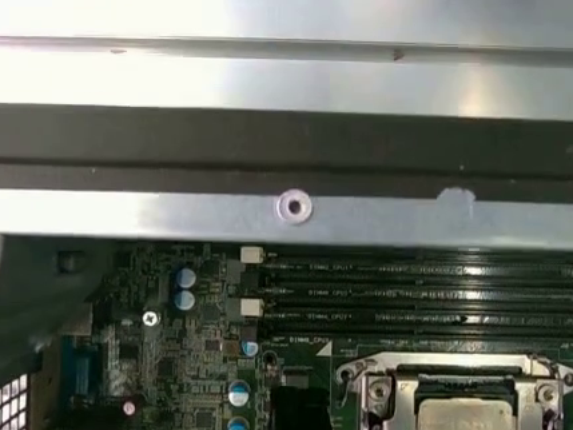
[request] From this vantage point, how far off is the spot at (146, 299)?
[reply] about 0.219 meters
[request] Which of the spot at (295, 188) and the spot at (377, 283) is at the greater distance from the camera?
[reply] the spot at (377, 283)
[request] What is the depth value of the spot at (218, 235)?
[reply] about 0.074 meters
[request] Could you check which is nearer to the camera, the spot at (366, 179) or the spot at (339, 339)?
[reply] the spot at (366, 179)
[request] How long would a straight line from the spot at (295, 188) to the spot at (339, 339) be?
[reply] about 0.159 meters
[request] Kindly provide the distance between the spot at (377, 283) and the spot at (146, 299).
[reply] about 0.096 meters
